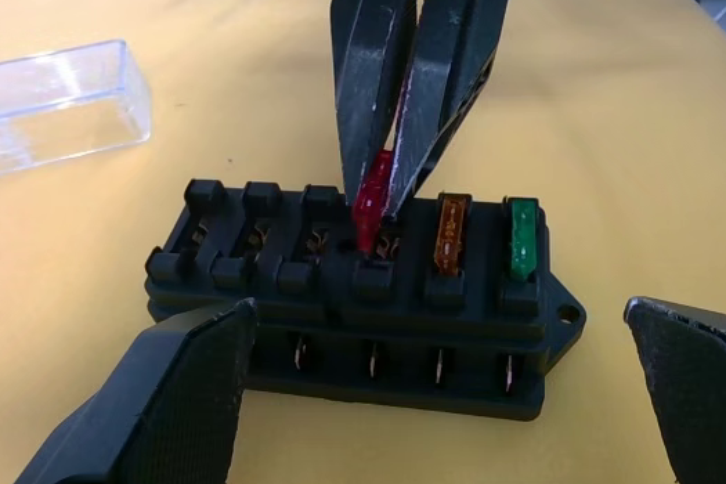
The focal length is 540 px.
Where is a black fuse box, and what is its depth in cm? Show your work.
Location: (376, 328)
Edges: (145, 285), (584, 313)
Apparent size = sqrt((584 - 145)^2 + (313 - 285)^2) = 440 px
True size ≈ 10.9 cm
Depth = focal length * true size / apparent size = 540 * 10.9 / 440 = 13.4 cm
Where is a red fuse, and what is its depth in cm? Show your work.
Location: (369, 203)
Edges: (358, 246), (385, 149)
Apparent size = sqrt((385 - 358)^2 + (246 - 149)^2) = 101 px
True size ≈ 2.3 cm
Depth = focal length * true size / apparent size = 540 * 2.3 / 101 = 12.3 cm
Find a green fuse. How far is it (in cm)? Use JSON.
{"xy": [523, 244], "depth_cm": 11.8}
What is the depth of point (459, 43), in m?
0.11
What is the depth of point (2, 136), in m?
0.20
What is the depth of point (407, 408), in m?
0.13
